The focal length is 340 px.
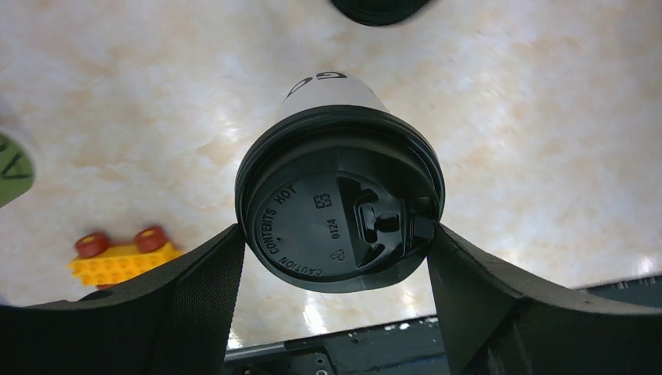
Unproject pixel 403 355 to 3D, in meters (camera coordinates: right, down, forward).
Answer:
(0.081, 0.203, 0.405)

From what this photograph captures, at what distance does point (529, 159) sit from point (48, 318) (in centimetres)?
33.2

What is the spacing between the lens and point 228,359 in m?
0.424

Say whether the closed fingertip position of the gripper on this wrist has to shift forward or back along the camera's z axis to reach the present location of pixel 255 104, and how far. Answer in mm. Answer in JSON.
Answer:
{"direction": "forward", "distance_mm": 138}

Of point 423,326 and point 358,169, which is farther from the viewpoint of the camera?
point 423,326

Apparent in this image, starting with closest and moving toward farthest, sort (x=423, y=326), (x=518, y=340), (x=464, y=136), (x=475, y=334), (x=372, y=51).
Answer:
(x=518, y=340)
(x=475, y=334)
(x=372, y=51)
(x=464, y=136)
(x=423, y=326)

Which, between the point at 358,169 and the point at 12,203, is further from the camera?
the point at 12,203

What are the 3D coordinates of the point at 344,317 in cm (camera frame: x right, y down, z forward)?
(0.9, 14.9, 38.7)

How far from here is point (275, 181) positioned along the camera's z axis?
4.86 inches

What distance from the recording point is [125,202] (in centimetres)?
33.2

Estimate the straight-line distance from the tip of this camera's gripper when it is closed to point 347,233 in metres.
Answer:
0.012

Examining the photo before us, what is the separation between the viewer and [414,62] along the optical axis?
0.268 metres

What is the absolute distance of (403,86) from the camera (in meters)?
0.276

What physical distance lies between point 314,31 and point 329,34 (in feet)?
0.039

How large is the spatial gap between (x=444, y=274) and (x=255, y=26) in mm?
234

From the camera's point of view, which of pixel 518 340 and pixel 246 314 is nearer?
pixel 518 340

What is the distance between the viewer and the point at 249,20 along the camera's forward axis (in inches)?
10.21

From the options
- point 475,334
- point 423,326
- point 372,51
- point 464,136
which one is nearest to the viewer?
point 475,334

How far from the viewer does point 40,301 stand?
0.393 metres

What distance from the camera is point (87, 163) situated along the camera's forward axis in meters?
0.316

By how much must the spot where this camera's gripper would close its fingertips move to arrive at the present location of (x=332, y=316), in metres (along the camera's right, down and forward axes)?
(-0.005, 0.129, 0.238)

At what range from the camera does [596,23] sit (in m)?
0.251

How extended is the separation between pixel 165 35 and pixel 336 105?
215 mm

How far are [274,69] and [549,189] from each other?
26.9cm

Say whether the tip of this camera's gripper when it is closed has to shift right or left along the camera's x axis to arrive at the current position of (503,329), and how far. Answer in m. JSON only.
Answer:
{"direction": "right", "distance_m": 0.039}

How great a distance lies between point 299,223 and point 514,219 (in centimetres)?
26.7

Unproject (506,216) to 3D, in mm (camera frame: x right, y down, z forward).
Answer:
(164, 28, 324)
